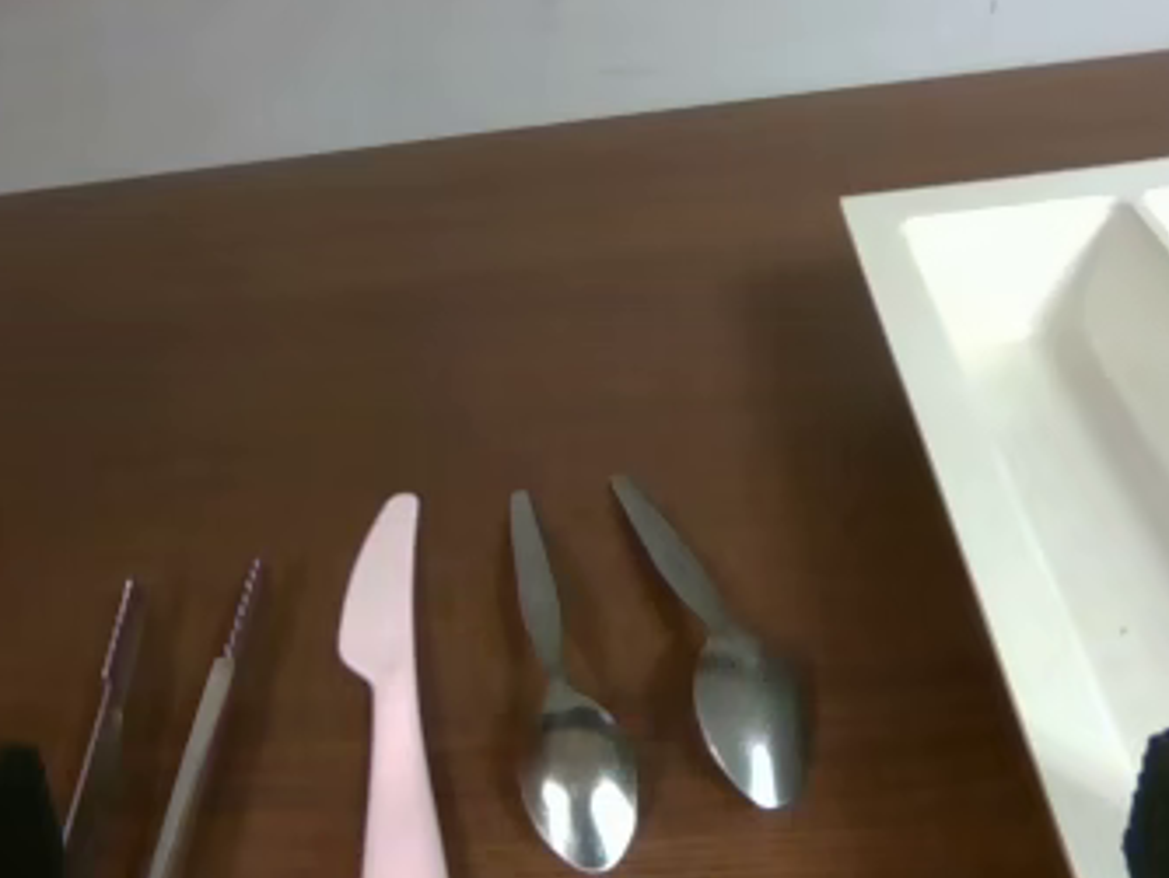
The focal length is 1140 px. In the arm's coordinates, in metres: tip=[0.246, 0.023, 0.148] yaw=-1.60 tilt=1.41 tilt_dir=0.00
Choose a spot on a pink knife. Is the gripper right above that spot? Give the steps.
Pink knife: at (393, 781)
Spot straight below the gripper: below the image
Error right in the image ~ -0.074 m
Error up in the image ~ 0.117 m
Image right, in the arm's axes = (cos(yaw), sin(yaw)) = (cos(-1.60), sin(-1.60)) = (-0.029, -1.000)
Image up, in the arm's axes = (-sin(yaw), cos(yaw)) = (1.000, -0.029)
Move = error right * image right + error up * image up = -0.074 * (-0.029, -1.000) + 0.117 * (1.000, -0.029) = (0.119, 0.071) m
Goal = tip + move = (0.246, 0.023) + (0.119, 0.071) = (0.365, 0.094) m
Distance to move = sqrt(0.119**2 + 0.071**2) = 0.139 m
Lined up (within 0.02 m)? 0.139 >= 0.02, so no
